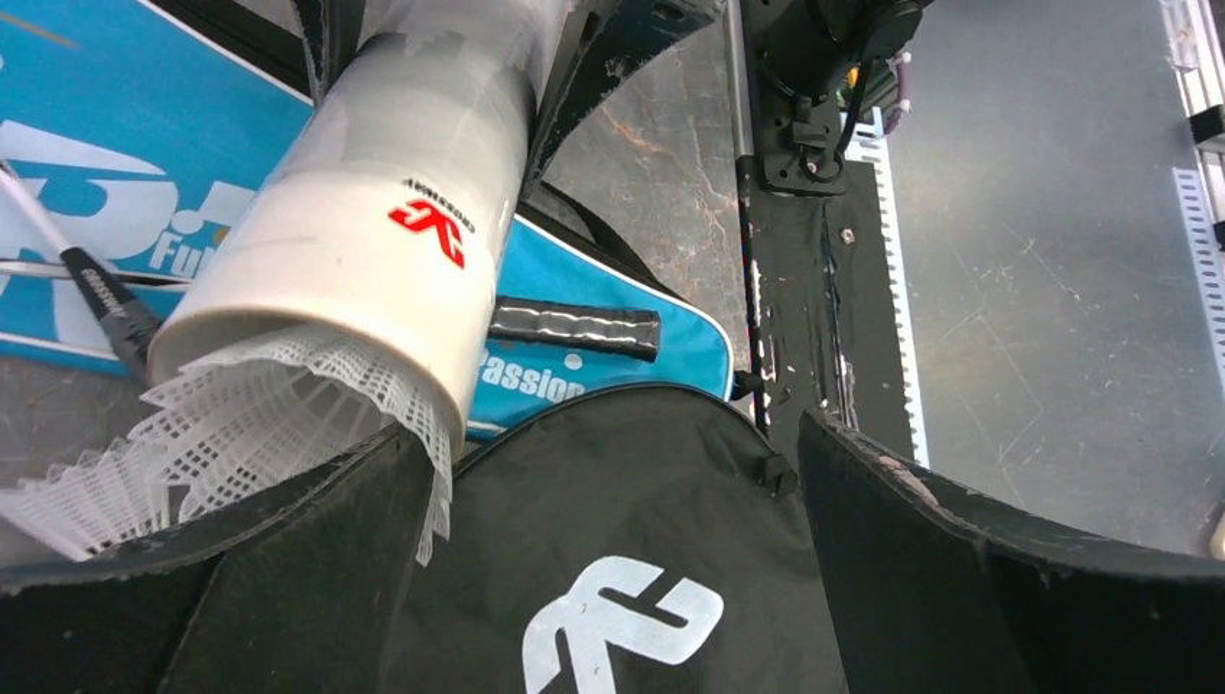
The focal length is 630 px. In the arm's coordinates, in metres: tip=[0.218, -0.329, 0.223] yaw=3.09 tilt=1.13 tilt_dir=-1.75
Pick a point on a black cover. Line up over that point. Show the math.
Black cover: pixel (640, 476)
Where the gripper would land: (526, 465)
Offset right in the picture ≈ 0.060 m
Offset up in the picture ≈ -0.005 m
Picture right, in the arm's axes = (cos(yaw), sin(yaw)) = (cos(3.09), sin(3.09)) = (-0.999, 0.052)
Picture up, in the arm's axes = (-sin(yaw), cos(yaw)) = (-0.052, -0.999)
Move = offset right · picture right + offset up · picture up = 0.060 · (-0.999, 0.052) + (-0.005) · (-0.052, -0.999) = (-0.060, 0.008) m
Goal = tip + move = (0.218, -0.329) + (-0.060, 0.008) = (0.158, -0.321) m
Distance to move = √((-0.060)² + 0.008²) = 0.061 m
Lined up before moving (within 0.02 m)? 0.061 ≥ 0.02, so no
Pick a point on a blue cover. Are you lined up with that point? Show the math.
Blue cover: pixel (150, 129)
Where the gripper would land: (526, 465)
Offset right in the picture ≈ -0.195 m
Offset up in the picture ≈ 0.166 m
Picture right, in the arm's axes = (cos(yaw), sin(yaw)) = (cos(3.09), sin(3.09)) = (-0.999, 0.052)
Picture up, in the arm's axes = (-sin(yaw), cos(yaw)) = (-0.052, -0.999)
Move = offset right · picture right + offset up · picture up = -0.195 · (-0.999, 0.052) + 0.166 · (-0.052, -0.999) = (0.186, -0.176) m
Goal = tip + move = (0.218, -0.329) + (0.186, -0.176) = (0.404, -0.505) m
Distance to move = √(0.186² + (-0.176)²) = 0.256 m
Lined up (within 0.02 m)? 0.256 ≥ 0.02, so no
